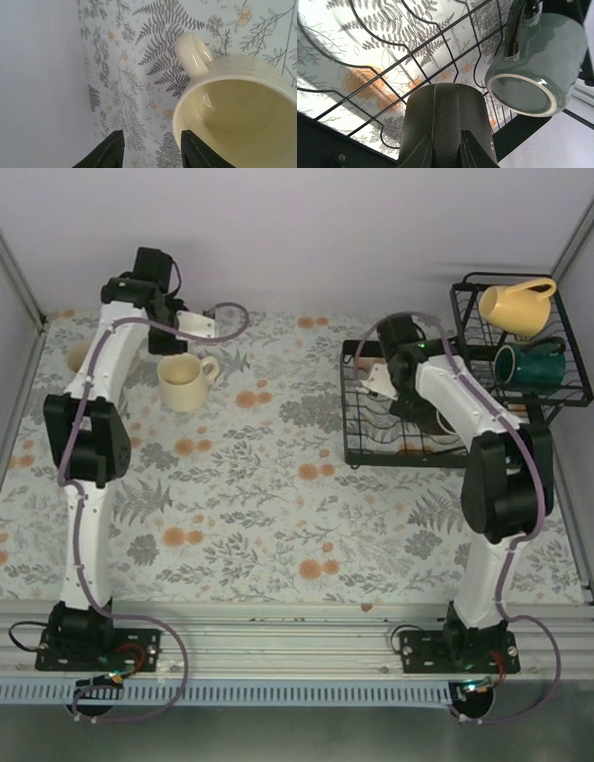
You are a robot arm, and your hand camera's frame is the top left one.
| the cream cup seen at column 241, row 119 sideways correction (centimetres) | 10.7 right |
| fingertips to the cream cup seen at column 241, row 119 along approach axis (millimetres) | 73 |
